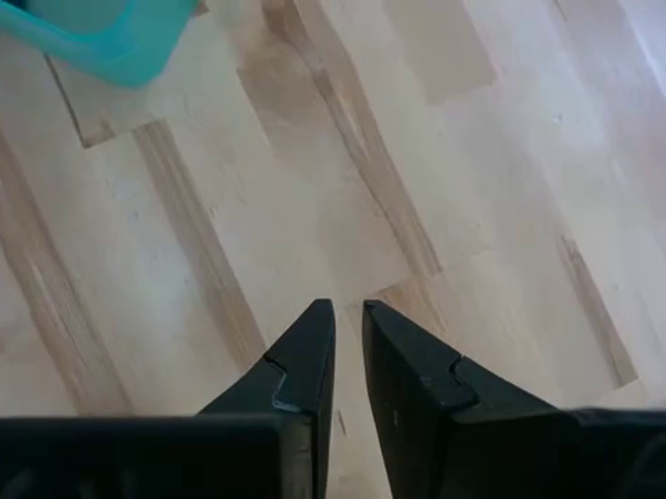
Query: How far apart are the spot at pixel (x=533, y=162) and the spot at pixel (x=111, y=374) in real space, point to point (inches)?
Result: 10 in
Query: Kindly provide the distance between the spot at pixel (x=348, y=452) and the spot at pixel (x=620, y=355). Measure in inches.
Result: 6 in
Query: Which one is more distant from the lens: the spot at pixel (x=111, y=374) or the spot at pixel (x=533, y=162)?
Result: the spot at pixel (x=533, y=162)
